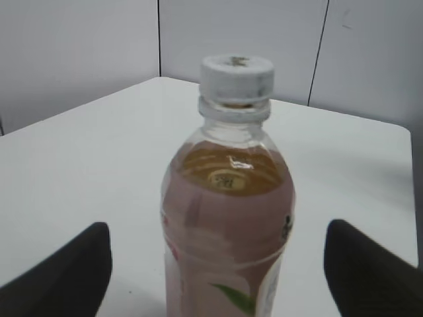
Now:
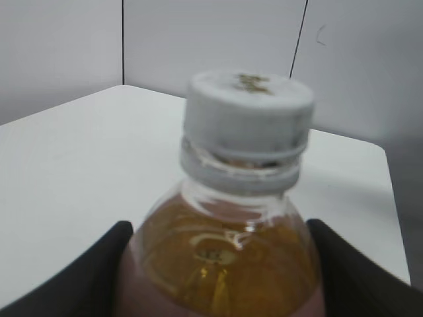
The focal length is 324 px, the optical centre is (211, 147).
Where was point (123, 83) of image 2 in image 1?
[161, 75]
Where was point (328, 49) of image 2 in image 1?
[352, 35]
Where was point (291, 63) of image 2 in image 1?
[317, 50]
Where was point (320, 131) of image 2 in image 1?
[347, 114]
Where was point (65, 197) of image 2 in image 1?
[116, 170]
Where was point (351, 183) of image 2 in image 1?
[371, 160]
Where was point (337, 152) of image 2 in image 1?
[361, 133]
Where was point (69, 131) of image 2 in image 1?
[116, 117]
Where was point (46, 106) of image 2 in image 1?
[95, 97]
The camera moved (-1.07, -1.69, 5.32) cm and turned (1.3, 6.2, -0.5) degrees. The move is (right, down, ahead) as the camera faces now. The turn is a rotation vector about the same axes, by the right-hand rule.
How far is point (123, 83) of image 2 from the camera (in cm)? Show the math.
Match in image 1: (161, 75)
Lens distortion: small
Corrected for the turn = (161, 75) rotated by (-1.3, -6.2, 0.5) degrees = (125, 81)
Shift in x = 125 - 123 = 2 px, too small to triangulate
Estimated depth ~ 75.7 cm
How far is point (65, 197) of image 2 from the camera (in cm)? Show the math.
Match in image 1: (116, 170)
Lens distortion: small
Corrected for the turn = (116, 170) rotated by (-1.3, -6.2, 0.5) degrees = (76, 177)
Shift in y = 177 - 197 = -20 px
Pixels from centre = 177 - 147 = 30 px
Depth = (focal length * move down - pixels from centre * move ahead) / shift = (324 * (-1.69) - 30 * 5.32) / (-20) = (-547.56 - 159.6) / (-20) = -707.16 / (-20) = 35.4 cm
